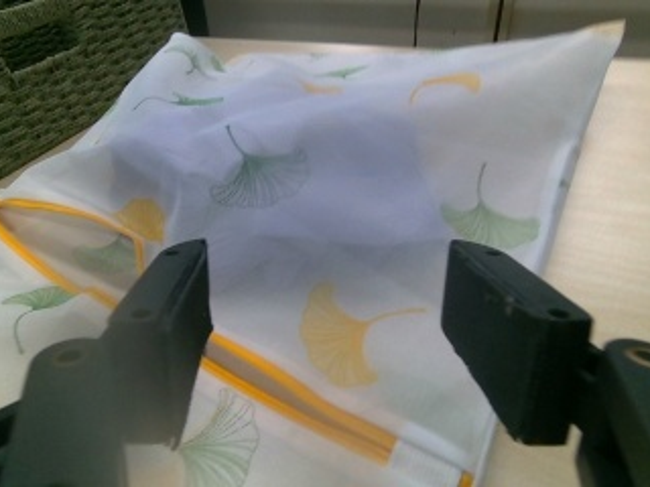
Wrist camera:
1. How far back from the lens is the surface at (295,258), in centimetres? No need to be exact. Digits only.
24
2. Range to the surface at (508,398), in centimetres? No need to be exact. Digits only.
8
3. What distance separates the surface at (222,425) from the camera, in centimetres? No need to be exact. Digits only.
18
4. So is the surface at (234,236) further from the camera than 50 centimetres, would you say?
No
